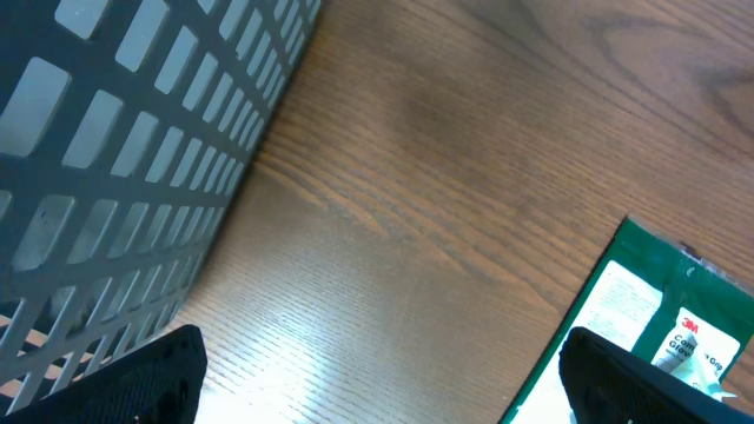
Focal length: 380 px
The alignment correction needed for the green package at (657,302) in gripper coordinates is 24 centimeters right and 14 centimeters down.
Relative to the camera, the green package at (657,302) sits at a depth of 32 centimeters.
